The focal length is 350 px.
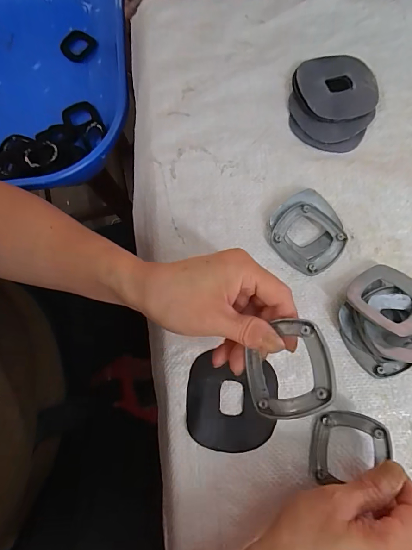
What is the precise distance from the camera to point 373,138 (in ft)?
1.15

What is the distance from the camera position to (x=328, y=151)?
0.35m

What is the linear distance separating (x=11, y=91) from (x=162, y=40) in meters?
0.45

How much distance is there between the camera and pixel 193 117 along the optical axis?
352 millimetres

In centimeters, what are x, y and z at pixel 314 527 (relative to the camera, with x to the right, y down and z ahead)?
(6.8, 15.9, 21.8)

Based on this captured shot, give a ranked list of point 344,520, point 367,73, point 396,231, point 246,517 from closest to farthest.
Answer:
point 344,520, point 246,517, point 396,231, point 367,73

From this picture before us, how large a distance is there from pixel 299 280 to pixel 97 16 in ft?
2.29

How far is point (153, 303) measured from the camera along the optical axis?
0.756ft

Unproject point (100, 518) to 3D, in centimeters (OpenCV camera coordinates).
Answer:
(-12.4, 28.5, 40.4)

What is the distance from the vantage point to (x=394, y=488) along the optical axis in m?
0.23

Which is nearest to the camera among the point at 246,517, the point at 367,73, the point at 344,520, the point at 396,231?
the point at 344,520

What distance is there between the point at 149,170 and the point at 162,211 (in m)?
0.05

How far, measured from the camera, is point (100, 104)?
634 mm

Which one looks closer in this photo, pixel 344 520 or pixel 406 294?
pixel 344 520

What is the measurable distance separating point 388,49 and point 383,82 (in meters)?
0.04

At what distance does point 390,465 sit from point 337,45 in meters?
0.41

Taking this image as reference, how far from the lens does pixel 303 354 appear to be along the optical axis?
11.96 inches

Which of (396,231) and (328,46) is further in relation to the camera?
(328,46)

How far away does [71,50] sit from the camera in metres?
0.68

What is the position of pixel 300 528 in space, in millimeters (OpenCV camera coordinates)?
(60, 161, 219)

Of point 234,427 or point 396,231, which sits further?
point 396,231

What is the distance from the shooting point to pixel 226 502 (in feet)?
0.90

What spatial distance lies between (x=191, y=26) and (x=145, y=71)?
73 mm
